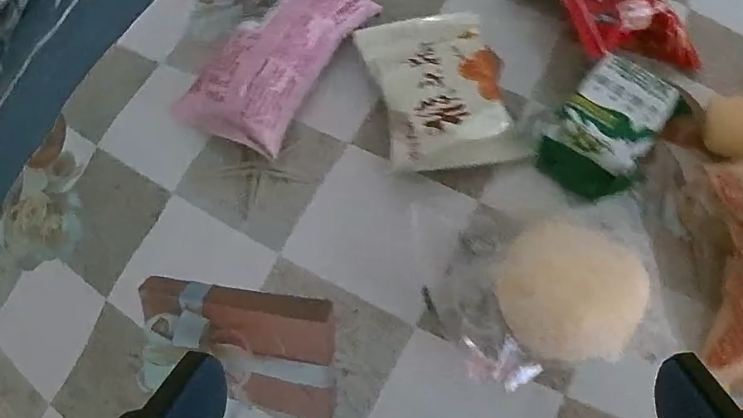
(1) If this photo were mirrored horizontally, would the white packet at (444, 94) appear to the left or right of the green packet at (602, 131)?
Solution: Right
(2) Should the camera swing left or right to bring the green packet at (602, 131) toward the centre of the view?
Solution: Right
